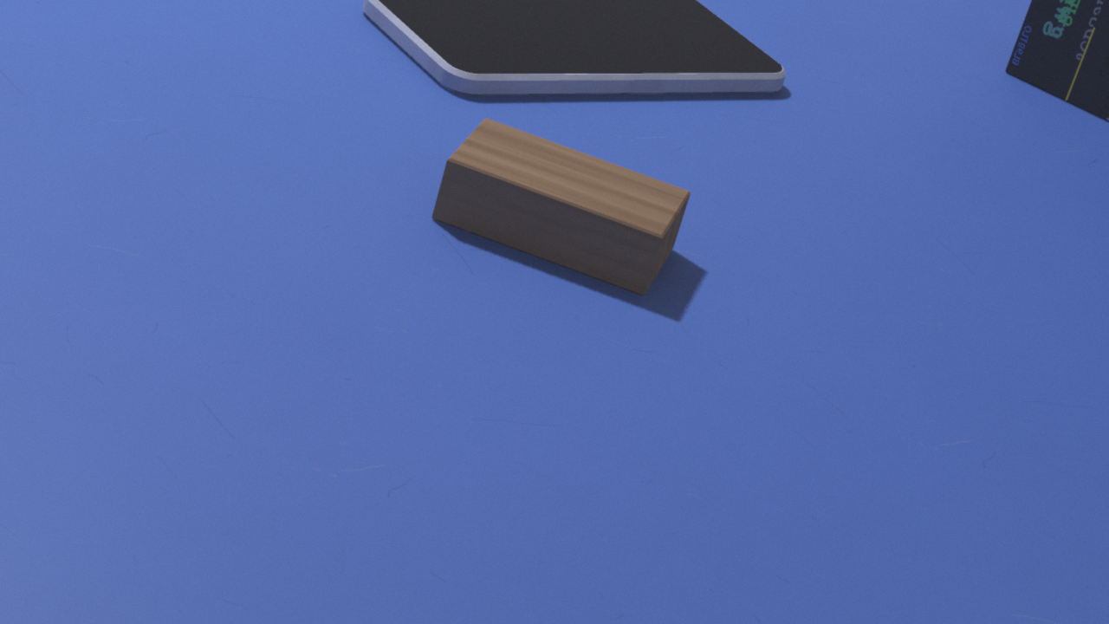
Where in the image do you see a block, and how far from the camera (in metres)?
(560,205), 0.726 metres

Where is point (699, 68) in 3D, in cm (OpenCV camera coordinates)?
(5.2, -8.6, 88.4)

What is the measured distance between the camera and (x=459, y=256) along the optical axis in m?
0.72

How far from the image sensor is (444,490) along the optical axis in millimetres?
609

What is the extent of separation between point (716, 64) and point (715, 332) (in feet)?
0.64

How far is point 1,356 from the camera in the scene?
60.9 centimetres

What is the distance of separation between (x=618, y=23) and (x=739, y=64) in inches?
1.83

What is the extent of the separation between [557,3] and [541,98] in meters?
0.07

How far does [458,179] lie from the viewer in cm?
73.1

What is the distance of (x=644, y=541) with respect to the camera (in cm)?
61.2

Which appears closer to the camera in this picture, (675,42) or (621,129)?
(621,129)

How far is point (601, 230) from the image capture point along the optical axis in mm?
726

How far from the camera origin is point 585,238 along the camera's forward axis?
72.8 centimetres

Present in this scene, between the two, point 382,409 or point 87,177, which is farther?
point 87,177

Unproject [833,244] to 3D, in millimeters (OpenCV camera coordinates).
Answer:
(90, -22, 800)

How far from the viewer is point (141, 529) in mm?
560

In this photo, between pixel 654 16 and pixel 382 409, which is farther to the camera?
pixel 654 16

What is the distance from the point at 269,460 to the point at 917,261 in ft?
0.93
